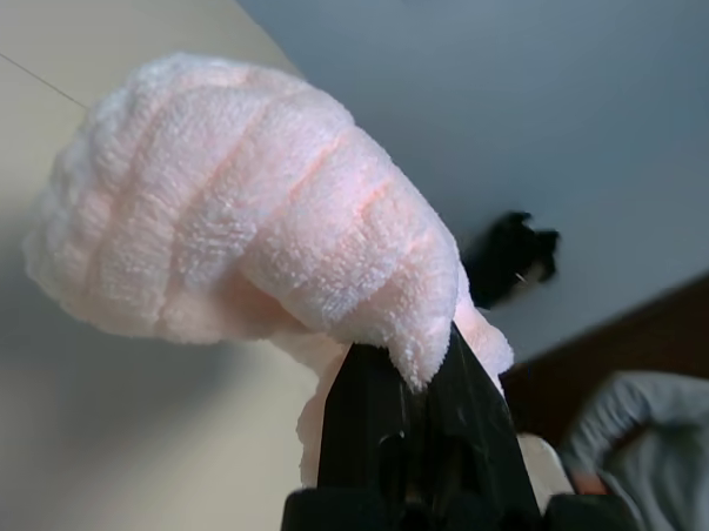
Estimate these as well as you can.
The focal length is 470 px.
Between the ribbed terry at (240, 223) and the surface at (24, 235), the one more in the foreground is the ribbed terry at (240, 223).
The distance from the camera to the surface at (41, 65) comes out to 302mm.
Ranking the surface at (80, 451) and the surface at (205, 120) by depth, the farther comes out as the surface at (80, 451).
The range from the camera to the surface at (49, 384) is 195mm.
